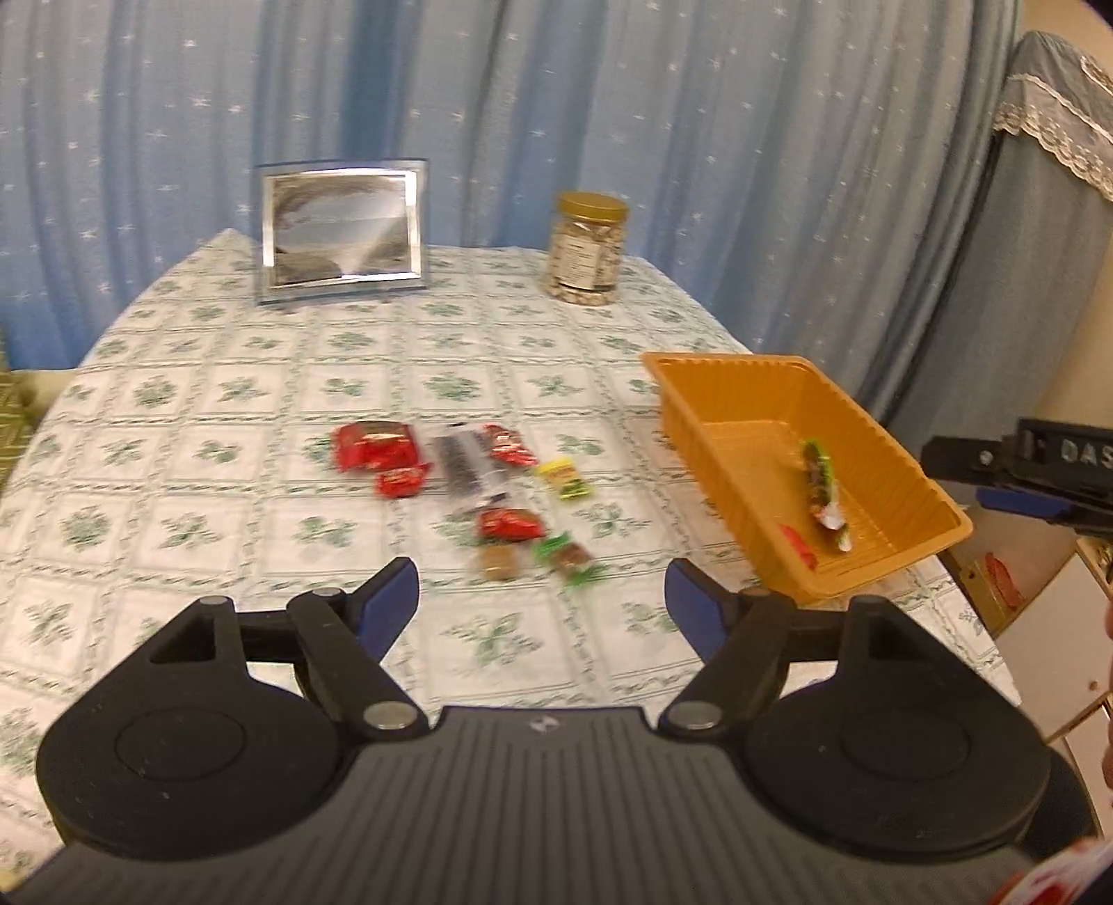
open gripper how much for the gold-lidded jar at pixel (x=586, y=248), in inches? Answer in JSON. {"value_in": 3.8}
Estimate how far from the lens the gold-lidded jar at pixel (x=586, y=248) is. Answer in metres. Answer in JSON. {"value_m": 0.642}
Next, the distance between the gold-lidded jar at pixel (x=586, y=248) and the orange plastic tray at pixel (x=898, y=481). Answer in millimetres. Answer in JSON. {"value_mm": 465}
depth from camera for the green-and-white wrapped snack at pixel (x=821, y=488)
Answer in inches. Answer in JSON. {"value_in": 15.8}
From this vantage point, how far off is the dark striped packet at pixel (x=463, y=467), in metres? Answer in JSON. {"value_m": 0.373}
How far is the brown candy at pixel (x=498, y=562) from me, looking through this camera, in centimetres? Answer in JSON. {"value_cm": 32.3}
